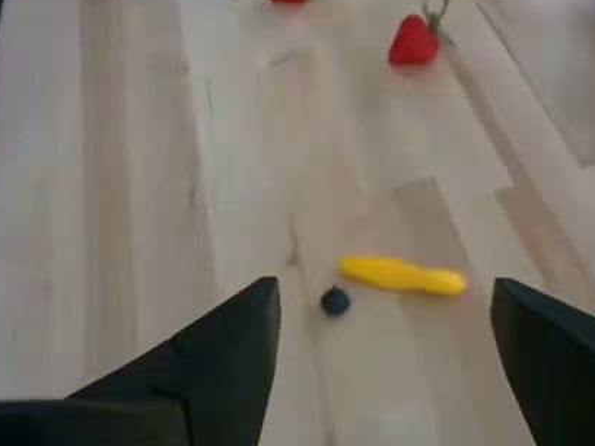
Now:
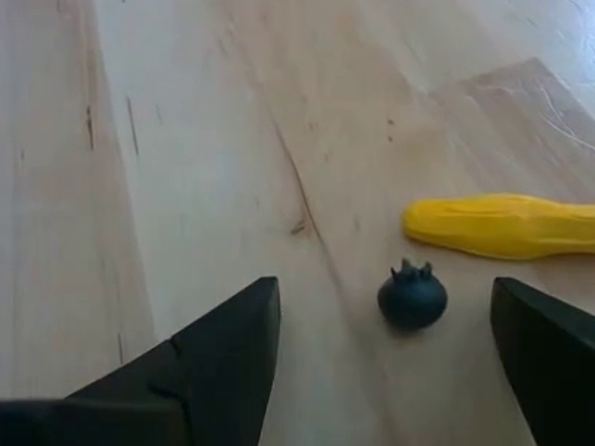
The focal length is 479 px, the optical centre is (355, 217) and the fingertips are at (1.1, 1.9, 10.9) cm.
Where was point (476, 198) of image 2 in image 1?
[375, 258]
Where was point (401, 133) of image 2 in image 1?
[352, 215]
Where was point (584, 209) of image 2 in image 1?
[422, 269]
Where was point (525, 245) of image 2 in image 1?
[394, 284]
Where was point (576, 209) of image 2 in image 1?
[419, 269]
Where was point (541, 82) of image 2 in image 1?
[432, 192]
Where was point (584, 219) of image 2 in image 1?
[420, 275]
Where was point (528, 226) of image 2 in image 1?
[396, 275]
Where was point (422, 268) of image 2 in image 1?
[342, 289]
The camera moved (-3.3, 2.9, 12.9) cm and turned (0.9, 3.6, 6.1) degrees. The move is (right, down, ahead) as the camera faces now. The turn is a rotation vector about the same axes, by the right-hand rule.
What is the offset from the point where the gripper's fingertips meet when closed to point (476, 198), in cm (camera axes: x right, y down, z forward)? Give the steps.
Same point in image 1: (375, 258)
Lens distortion: small
Without the rotation = (375, 258) rotated by (-0.9, -3.6, -6.1) degrees = (350, 265)
Parallax in x = 350 - 476 = -126 px
Pixels from centre = 350 - 355 = -5 px
Depth = (focal length * move right - pixels from centre * move ahead) / parallax = (479 * (-3.3) - (-5) * 12.9) / (-126) = (-1580.7 - (-64.5)) / (-126) = -1516.2 / (-126) = 12.0 cm
Right of the camera = (x - centre x) * depth / focal length = (476 - 355) * 12.0 / 479 = 3.0 cm
Down from the camera = (y - centre y) * depth / focal length = (198 - 217) * 12.0 / 479 = -0.5 cm
Offset = (right, down, depth) - fingertips = (3.0, -0.5, 12.0) - (1.1, 1.9, 10.9) = (1.9, -2.4, 1.1) cm
Between the fingers? no
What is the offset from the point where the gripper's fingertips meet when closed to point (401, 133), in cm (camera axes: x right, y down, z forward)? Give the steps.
Same point in image 1: (352, 215)
Lens distortion: small
Without the rotation = (352, 215) rotated by (-0.9, -3.6, -6.1) degrees = (322, 224)
Parallax in y = 224 - 133 = 91 px
Pixels from centre = 224 - 217 = 7 px
Depth = (focal length * move down - pixels from centre * move ahead) / parallax = (479 * 2.9 - 7 * 12.9) / 91 = (1389.1 - 90.3) / 91 = 1298.8 / 91 = 14.3 cm
Right of the camera = (x - centre x) * depth / focal length = (401 - 355) * 14.3 / 479 = 1.4 cm
Down from the camera = (y - centre y) * depth / focal length = (133 - 217) * 14.3 / 479 = -2.5 cm
Offset = (right, down, depth) - fingertips = (1.4, -2.5, 14.3) - (1.1, 1.9, 10.9) = (0.3, -4.4, 3.4) cm
Between the fingers? no
